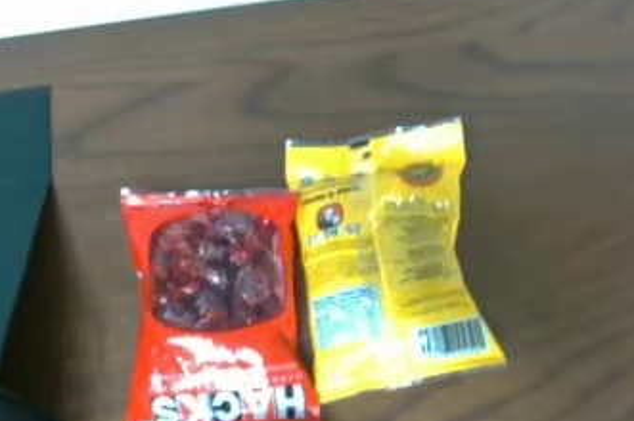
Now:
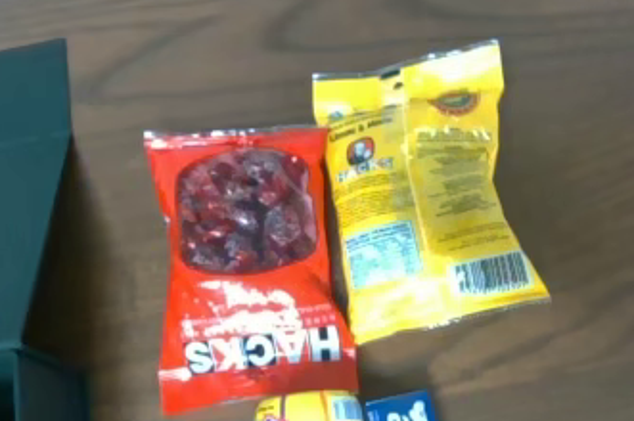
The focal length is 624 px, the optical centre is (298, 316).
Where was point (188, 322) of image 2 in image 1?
[157, 377]
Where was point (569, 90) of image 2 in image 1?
[527, 165]
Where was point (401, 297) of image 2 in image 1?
[365, 358]
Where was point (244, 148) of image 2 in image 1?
[217, 209]
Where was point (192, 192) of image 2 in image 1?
[165, 249]
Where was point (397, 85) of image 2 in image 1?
[366, 154]
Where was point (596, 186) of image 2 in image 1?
[551, 256]
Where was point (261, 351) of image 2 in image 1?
[227, 407]
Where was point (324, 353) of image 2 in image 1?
[289, 410]
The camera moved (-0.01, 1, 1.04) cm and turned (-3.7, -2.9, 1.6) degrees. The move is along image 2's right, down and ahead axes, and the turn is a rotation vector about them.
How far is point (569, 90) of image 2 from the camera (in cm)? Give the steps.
Match in image 1: (527, 165)
Lens distortion: small
With the camera's turn undone = (527, 165) rotated by (3.7, 2.9, -1.6) degrees = (563, 111)
Disparity in y = 111 - 90 = 21 px
Pixels from centre = 111 - 316 = -205 px
Depth = (focal length * move down - pixels from centre * move ahead) / disparity = (624 * 1 - (-205) * 1.04) / 21 = (624 - (-213.2)) / 21 = 837.2 / 21 = 39.9 cm
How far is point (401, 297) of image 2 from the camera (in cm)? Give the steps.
Match in image 1: (365, 358)
Lens distortion: small
With the camera's turn undone = (365, 358) rotated by (3.7, 2.9, -1.6) degrees = (398, 315)
Disparity in y = 315 - 297 = 18 px
Pixels from centre = 315 - 316 = -1 px
Depth = (focal length * move down - pixels from centre * move ahead) / disparity = (624 * 1 - (-1) * 1.04) / 18 = (624 - (-1.04)) / 18 = 625.04 / 18 = 34.7 cm
